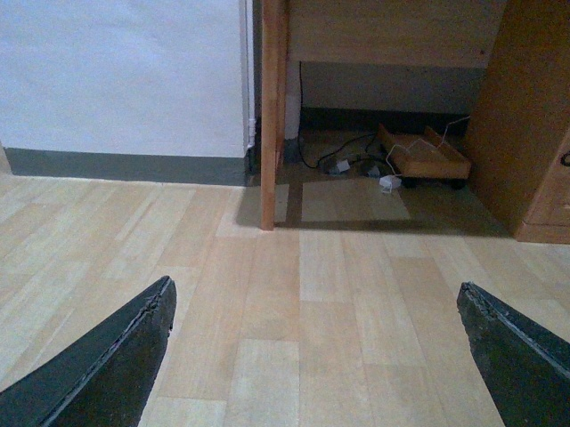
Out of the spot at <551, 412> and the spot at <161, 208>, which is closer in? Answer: spot at <551, 412>
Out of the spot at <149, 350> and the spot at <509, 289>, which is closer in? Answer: spot at <149, 350>
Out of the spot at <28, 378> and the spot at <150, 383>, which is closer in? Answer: spot at <28, 378>
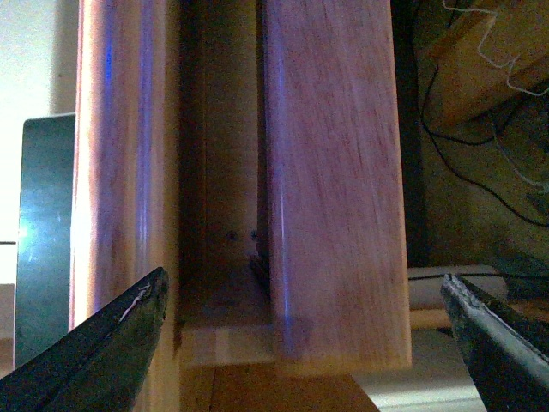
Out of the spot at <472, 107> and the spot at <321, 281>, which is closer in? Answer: spot at <321, 281>
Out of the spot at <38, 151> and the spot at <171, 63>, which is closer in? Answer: spot at <171, 63>
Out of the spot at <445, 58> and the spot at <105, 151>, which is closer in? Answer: spot at <105, 151>
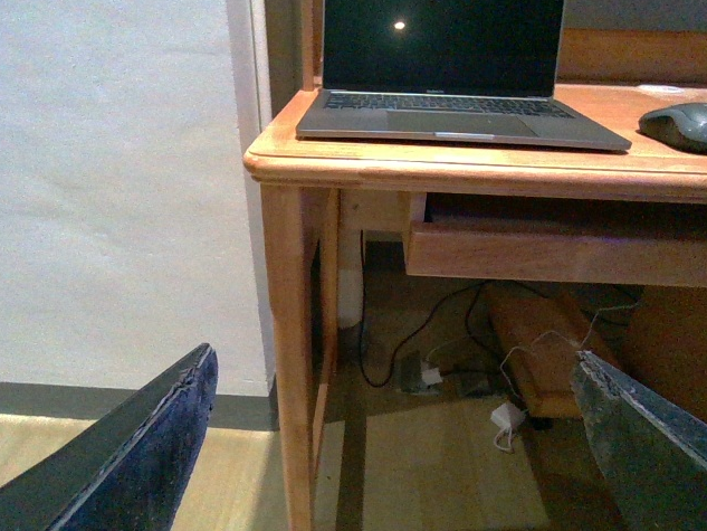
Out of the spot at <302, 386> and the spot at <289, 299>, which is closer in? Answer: spot at <289, 299>
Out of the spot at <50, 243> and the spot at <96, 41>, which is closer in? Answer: spot at <96, 41>
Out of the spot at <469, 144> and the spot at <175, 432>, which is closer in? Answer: spot at <175, 432>
